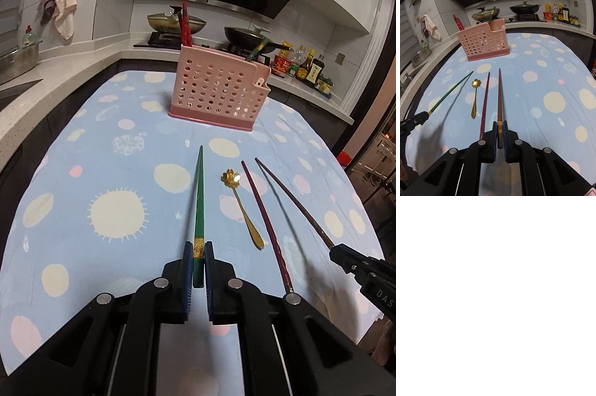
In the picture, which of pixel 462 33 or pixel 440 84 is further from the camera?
pixel 440 84

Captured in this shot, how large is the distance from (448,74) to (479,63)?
0.149 metres

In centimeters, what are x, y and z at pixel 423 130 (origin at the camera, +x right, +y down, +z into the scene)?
(-23.4, 9.6, 20.7)

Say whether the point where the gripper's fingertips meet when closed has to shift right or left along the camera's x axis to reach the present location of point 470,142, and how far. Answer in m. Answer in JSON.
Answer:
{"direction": "left", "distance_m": 0.058}

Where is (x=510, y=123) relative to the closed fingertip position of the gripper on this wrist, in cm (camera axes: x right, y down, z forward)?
(1.8, 0.6, 4.3)

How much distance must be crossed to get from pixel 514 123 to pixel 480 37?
1.008ft

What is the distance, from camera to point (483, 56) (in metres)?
0.351

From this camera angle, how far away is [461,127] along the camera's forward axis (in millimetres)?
188

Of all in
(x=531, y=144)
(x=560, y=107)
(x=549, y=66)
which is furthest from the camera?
(x=549, y=66)

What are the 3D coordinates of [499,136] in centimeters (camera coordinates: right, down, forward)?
(0.1, 4.8, 11.0)

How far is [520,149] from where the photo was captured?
0.069 m

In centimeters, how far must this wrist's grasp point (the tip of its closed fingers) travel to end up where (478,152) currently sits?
6.6

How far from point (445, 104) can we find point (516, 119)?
207 mm

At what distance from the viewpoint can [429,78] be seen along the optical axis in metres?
0.429

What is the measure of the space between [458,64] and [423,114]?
11.94 inches

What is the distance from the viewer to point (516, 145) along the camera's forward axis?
0.240ft

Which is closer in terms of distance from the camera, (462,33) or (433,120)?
(433,120)

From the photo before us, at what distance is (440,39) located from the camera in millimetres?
684

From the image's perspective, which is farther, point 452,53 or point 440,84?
point 452,53

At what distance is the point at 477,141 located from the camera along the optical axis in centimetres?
7.8

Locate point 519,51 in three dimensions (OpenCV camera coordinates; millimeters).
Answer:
(85, -183, 331)

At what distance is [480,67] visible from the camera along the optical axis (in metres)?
0.314

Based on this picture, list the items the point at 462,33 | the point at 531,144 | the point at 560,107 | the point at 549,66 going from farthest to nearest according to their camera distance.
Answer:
the point at 462,33, the point at 549,66, the point at 560,107, the point at 531,144

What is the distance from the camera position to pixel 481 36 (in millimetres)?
280

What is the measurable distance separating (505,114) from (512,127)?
32 millimetres

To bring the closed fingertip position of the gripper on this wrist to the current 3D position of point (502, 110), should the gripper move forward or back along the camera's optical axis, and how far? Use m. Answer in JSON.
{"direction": "forward", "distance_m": 0.063}

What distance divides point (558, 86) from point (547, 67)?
0.260 feet
